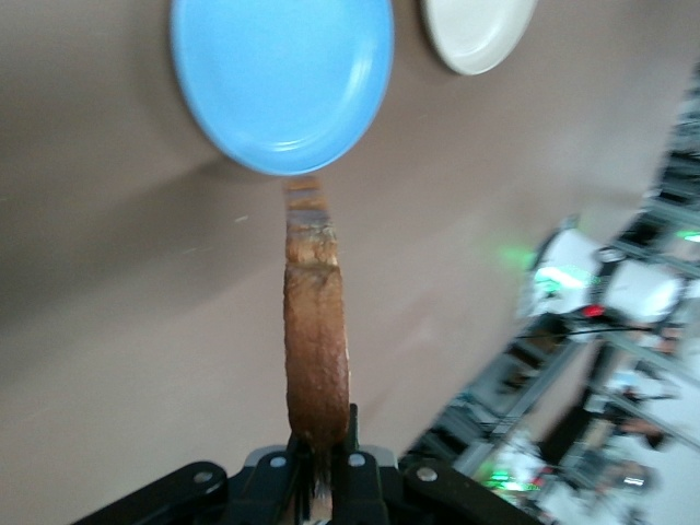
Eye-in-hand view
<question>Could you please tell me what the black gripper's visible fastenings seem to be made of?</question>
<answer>Metal, most likely</answer>
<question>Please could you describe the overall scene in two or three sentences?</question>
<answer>A black gripper is holding a brown item that looks like a slice of bread, seen edge-on, over a pale surface. A blue plate and part of a white dish are at the top of the view. On the right, the background is blurred, with metal framing, white equipment and green and red lights.</answer>
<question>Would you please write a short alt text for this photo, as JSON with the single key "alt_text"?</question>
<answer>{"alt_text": "A black robot gripper holds a brown, bread-like item above a pale surface with a blue plate and a white dish."}</answer>
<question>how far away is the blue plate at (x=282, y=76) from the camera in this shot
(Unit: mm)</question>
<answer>351</answer>
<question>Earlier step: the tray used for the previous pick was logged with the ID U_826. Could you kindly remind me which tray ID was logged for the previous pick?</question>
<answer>The tray ID logged for the previous pick was U_826.</answer>
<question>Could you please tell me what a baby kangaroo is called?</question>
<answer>A baby kangaroo is called a joey.</answer>
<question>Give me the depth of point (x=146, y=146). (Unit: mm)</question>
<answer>319</answer>
